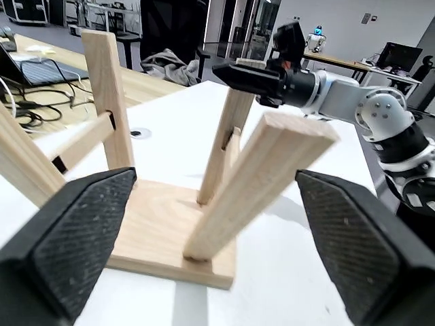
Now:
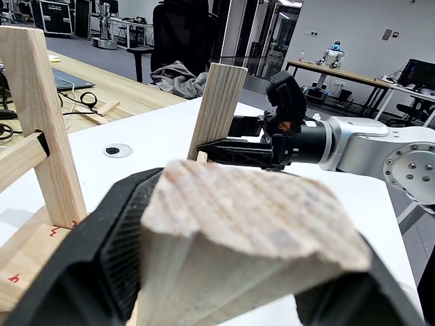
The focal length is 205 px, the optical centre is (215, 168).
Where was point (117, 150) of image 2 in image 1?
[139, 133]
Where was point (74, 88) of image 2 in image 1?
[80, 79]
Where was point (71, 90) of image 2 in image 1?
[78, 81]
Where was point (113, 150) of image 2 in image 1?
[135, 133]
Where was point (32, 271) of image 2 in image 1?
hidden
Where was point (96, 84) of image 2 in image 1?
hidden
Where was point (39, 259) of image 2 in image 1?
hidden
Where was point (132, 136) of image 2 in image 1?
[147, 121]
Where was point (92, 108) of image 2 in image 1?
hidden
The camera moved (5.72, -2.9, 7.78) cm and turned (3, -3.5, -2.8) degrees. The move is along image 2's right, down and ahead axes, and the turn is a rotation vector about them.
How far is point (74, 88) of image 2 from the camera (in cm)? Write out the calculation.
In image 1: (80, 79)
Lens distortion: small
Corrected for the turn = (80, 79) rotated by (-3, 3.5, 2.8) degrees = (104, 89)
Shift in x = 104 - 74 = 30 px
Pixels from centre = 104 - 215 = -111 px
Depth = (focal length × move right - pixels from centre × move ahead) / shift = (205 × 5.72 - (-111) × 7.78) / 30 = (1172.6 - (-863.58)) / 30 = 2036.18 / 30 = 67.9 cm
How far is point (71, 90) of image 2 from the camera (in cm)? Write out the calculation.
In image 1: (78, 81)
Lens distortion: small
Corrected for the turn = (78, 81) rotated by (-3, 3.5, 2.8) degrees = (102, 90)
Shift in x = 102 - 71 = 31 px
Pixels from centre = 102 - 215 = -113 px
Depth = (focal length × move right - pixels from centre × move ahead) / shift = (205 × 5.72 - (-113) × 7.78) / 31 = (1172.6 - (-879.14)) / 31 = 2051.74 / 31 = 66.2 cm
